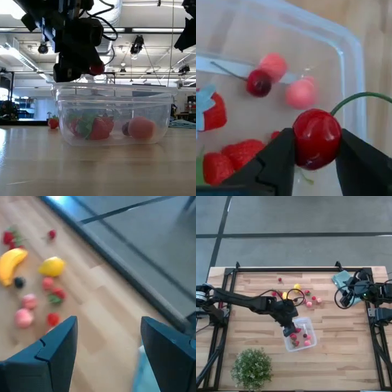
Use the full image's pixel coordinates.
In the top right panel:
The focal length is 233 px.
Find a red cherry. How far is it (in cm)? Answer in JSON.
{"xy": [316, 138], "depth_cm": 9.6}
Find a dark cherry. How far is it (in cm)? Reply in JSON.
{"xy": [258, 82], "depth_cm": 19.7}
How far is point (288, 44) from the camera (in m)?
0.25
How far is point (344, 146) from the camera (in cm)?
8.9
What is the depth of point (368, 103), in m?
0.32
